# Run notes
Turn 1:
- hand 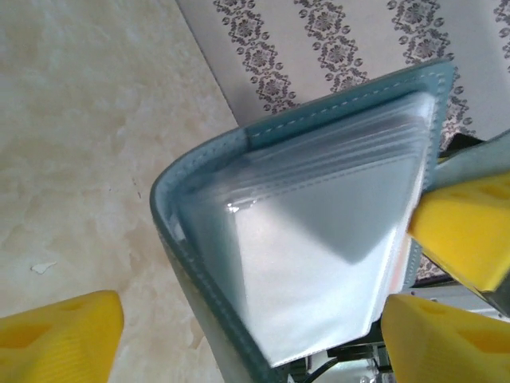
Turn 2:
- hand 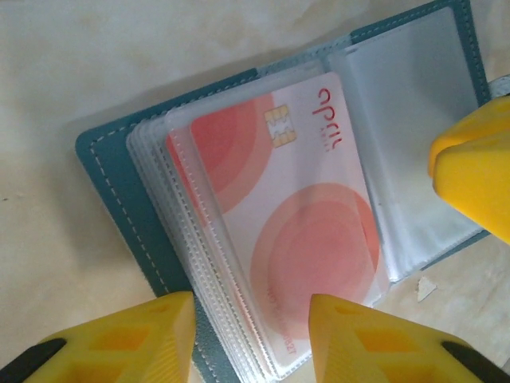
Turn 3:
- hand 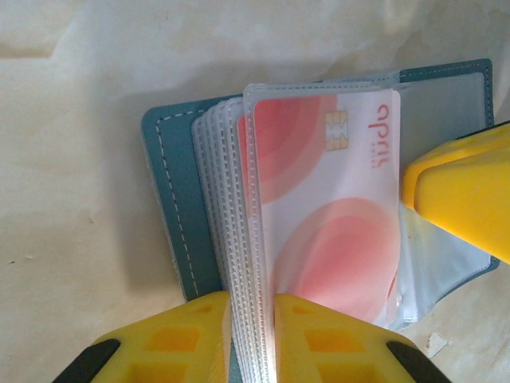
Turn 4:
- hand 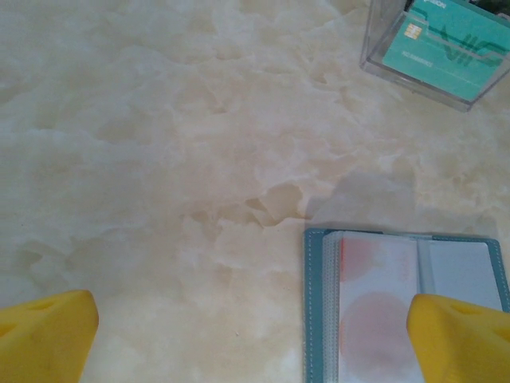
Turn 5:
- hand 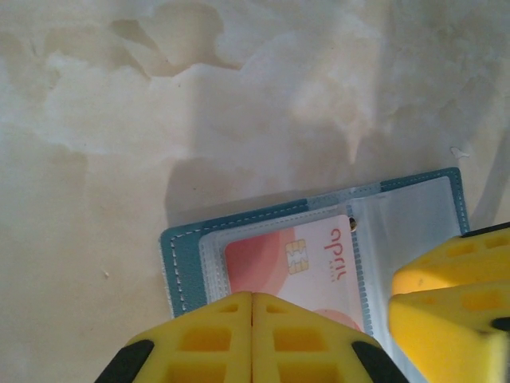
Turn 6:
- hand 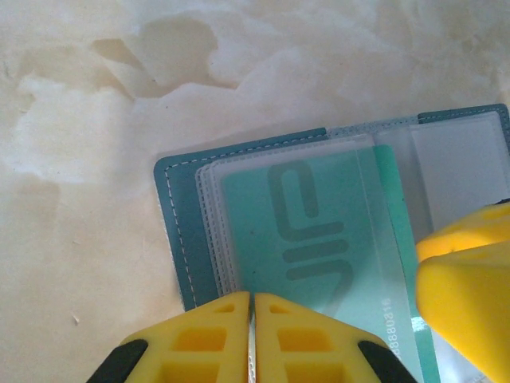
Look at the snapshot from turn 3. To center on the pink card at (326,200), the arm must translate right.
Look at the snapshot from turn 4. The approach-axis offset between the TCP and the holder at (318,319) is 6.9cm.
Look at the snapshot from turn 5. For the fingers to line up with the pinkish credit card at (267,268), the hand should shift 0.5cm right.
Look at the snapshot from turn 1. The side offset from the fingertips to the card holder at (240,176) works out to 0.3cm left.
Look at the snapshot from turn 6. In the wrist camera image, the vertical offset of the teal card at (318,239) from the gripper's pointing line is 1.6cm up.
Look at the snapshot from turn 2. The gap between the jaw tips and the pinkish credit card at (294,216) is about 3.1cm.
